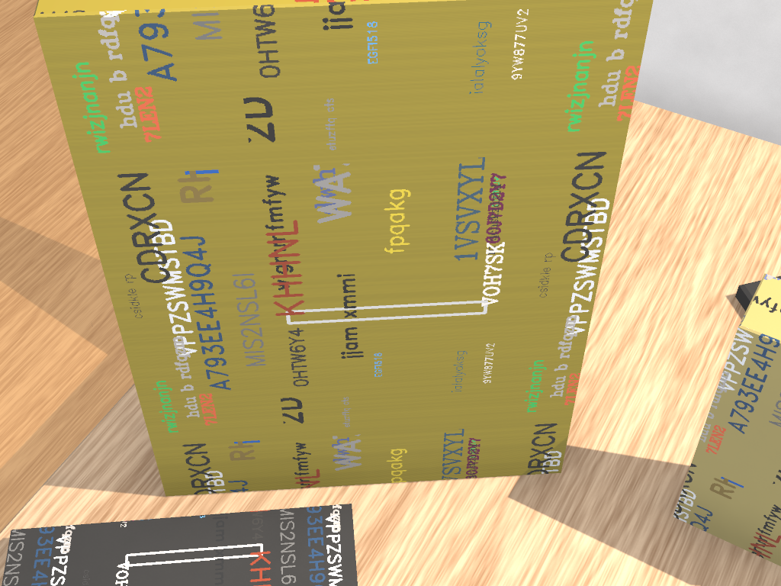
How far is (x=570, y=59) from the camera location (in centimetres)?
39.7

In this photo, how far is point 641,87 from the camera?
0.81 metres

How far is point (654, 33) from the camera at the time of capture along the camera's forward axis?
77.2 centimetres

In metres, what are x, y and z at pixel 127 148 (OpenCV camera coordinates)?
(-0.098, -0.054, 0.413)

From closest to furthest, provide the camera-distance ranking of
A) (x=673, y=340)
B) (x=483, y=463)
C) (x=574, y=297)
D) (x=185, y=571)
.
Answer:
(x=574, y=297) < (x=185, y=571) < (x=483, y=463) < (x=673, y=340)

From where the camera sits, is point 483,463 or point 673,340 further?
point 673,340

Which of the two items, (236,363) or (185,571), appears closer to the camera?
(236,363)

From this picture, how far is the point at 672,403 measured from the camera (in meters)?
0.63

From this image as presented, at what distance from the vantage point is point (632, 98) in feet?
1.35

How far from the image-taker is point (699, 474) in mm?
542

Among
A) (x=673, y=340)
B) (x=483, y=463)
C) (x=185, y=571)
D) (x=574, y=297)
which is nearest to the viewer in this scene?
(x=574, y=297)

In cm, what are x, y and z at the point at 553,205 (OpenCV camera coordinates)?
(6.6, -3.6, 44.9)

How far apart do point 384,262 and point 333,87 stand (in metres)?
0.09

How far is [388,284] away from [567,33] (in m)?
0.14

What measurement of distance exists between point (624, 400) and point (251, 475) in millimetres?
214

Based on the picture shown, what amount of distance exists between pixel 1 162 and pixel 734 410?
1.81 meters

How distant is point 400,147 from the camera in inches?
16.60

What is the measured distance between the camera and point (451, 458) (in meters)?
0.58

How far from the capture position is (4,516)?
1540mm

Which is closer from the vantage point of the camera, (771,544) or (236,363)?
(236,363)

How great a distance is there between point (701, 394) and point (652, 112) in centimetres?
26.0

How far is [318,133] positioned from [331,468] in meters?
0.22

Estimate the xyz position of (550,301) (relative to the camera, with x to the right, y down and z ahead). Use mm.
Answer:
(71, 4, 492)
